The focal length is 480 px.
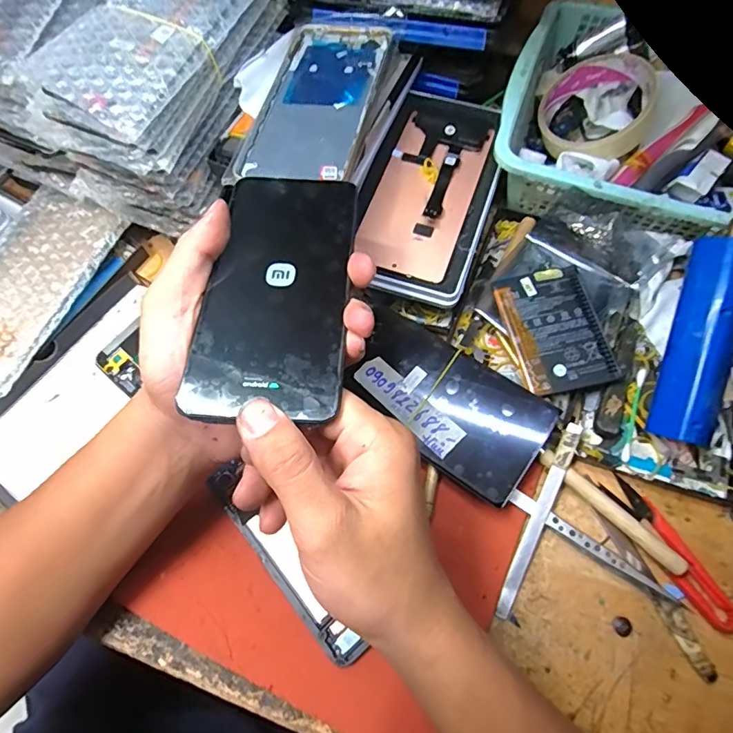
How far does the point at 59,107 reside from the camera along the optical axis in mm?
302

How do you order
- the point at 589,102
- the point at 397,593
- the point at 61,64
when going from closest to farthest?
the point at 397,593
the point at 61,64
the point at 589,102

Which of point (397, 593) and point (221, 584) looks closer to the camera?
point (397, 593)

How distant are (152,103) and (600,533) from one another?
1.296ft

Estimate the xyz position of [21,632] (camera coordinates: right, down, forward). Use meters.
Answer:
(-0.182, 0.140, 0.255)

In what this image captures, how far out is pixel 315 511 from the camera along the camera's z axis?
0.634 ft

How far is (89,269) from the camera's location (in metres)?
0.383

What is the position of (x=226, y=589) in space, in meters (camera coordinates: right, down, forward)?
(-0.090, 0.143, 0.308)

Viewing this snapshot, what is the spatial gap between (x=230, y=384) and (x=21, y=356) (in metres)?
0.228

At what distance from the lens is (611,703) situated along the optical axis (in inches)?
11.02

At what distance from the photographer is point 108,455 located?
0.251m

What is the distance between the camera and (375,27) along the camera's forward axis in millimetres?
366

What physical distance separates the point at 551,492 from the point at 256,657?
0.211 meters

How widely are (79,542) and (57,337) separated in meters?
0.183

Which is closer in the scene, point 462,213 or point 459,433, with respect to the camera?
point 459,433

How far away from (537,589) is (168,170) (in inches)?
14.16

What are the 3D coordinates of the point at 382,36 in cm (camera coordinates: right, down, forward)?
(1.2, -25.1, 36.7)

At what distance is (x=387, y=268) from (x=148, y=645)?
0.291 meters

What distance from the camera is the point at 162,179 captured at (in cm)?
32.0

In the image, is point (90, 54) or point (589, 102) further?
point (589, 102)

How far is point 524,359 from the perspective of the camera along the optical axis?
336mm

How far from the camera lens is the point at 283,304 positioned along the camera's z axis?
0.248m

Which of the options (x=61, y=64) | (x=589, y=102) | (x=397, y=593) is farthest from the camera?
(x=589, y=102)
